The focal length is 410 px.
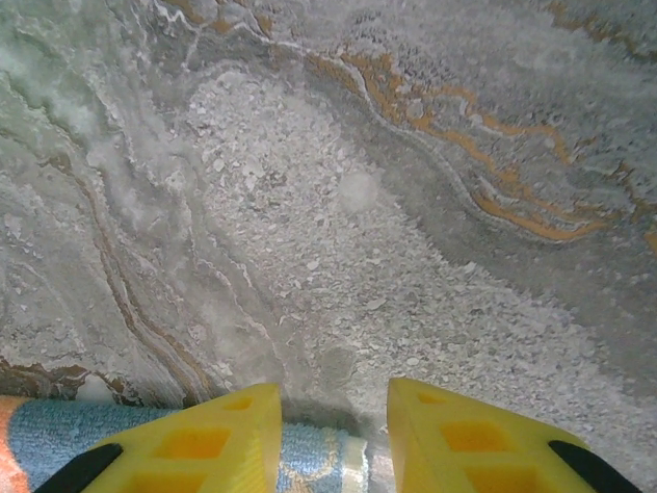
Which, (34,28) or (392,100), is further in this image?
(34,28)

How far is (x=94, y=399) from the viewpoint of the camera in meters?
0.154

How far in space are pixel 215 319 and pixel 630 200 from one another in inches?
5.03

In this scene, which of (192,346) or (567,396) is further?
(192,346)

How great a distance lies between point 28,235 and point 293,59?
0.123 m

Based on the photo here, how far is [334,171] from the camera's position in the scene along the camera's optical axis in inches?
4.91

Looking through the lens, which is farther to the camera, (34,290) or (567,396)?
(34,290)

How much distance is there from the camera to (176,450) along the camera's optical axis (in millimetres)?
70

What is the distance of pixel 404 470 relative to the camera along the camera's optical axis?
0.077 metres

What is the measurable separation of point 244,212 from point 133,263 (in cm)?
4.8

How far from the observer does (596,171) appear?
10.7cm

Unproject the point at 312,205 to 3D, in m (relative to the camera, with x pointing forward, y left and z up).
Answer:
(0.127, 0.005, 0.013)

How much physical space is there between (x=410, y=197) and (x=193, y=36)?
0.089 metres

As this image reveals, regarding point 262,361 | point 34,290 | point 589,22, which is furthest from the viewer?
point 34,290

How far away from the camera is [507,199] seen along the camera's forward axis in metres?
0.113

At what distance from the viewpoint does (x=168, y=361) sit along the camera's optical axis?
0.473 ft

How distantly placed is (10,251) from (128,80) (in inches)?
3.31

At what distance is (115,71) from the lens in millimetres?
142

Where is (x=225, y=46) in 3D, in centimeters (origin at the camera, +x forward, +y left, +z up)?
(13.1, 3.4, 6.5)

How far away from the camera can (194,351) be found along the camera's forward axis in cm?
14.1

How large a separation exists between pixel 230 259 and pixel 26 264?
0.291ft

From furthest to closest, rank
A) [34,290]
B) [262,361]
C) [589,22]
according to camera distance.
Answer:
1. [34,290]
2. [262,361]
3. [589,22]

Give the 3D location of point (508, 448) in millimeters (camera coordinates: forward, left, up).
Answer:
(63, -29, -32)
